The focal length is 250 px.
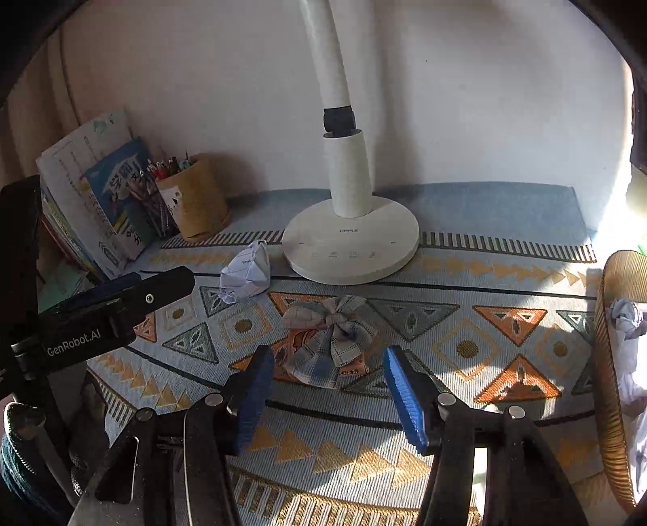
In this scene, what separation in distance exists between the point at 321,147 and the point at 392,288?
0.731 feet

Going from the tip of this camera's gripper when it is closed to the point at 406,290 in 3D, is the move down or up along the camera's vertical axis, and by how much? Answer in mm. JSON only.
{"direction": "up", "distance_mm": 33}

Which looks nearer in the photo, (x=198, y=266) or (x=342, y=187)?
(x=342, y=187)

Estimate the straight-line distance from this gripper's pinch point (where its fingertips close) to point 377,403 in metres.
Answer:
0.064

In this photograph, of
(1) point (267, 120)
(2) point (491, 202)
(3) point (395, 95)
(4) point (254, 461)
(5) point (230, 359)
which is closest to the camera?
(4) point (254, 461)

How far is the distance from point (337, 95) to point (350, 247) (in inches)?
6.37

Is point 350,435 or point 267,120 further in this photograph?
point 267,120

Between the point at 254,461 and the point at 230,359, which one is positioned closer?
the point at 254,461

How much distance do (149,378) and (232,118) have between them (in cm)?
36.5

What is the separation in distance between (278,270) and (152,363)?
0.178m

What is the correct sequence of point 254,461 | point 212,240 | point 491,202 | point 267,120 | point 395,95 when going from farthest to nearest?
point 212,240 > point 267,120 > point 491,202 > point 395,95 > point 254,461

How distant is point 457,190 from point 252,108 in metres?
0.308

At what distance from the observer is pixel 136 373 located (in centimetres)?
20.5

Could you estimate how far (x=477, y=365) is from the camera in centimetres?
15.9

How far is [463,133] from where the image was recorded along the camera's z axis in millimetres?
234

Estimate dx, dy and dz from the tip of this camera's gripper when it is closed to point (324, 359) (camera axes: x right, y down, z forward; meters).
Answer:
(-0.002, 0.010, 0.026)

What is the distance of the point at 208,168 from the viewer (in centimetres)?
31.0

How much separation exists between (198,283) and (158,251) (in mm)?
177

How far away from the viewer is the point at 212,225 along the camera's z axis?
0.351m

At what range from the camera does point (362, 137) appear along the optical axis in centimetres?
22.8

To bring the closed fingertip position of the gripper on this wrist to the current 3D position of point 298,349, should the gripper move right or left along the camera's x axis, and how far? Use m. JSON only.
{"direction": "left", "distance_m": 0.021}

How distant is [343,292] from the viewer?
23.4 cm

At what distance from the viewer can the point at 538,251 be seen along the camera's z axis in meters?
0.219

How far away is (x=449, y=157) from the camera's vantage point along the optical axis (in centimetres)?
26.5

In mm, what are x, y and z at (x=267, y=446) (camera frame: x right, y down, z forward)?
(-42, 113, 148)

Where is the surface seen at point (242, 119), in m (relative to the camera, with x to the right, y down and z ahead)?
(-0.124, -0.249, 0.293)

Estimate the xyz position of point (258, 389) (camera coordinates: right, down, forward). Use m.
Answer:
(-0.026, 0.039, 0.086)
